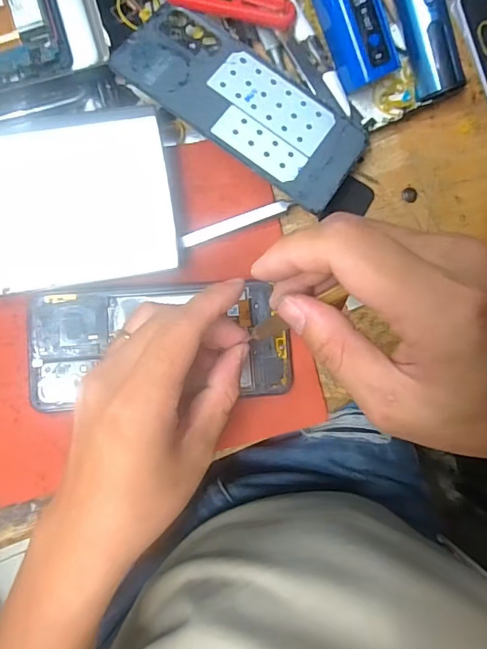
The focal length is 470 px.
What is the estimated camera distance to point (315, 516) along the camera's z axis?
371 mm

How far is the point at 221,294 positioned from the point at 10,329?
15.2 cm

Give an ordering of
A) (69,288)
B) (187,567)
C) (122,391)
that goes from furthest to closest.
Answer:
(187,567)
(69,288)
(122,391)

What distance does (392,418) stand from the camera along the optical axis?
185 millimetres

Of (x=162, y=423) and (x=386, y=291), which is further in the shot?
(x=162, y=423)

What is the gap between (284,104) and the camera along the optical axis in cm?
30.4

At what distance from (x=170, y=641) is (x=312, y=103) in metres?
0.360

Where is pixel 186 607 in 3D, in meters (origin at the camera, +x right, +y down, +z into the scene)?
(-0.038, 0.190, 0.323)

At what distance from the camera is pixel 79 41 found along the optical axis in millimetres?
291

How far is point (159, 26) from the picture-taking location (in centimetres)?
30.0

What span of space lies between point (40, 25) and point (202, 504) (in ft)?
1.278

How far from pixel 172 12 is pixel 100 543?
0.317 meters

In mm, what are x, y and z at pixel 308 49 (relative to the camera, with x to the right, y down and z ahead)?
(43, -182, 310)

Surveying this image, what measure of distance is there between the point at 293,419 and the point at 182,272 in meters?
0.121

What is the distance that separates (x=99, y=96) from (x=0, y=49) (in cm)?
6.0

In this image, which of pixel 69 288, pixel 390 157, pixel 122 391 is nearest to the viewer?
pixel 122 391

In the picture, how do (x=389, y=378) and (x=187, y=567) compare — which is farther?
(x=187, y=567)

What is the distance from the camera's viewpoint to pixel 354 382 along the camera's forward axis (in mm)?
191

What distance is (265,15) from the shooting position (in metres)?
0.302

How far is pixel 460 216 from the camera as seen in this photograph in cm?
33.3

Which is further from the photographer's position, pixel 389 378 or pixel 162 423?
pixel 162 423

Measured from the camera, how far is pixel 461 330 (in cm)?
15.4

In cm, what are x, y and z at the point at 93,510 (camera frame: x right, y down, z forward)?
(-7.1, 8.8, 22.8)
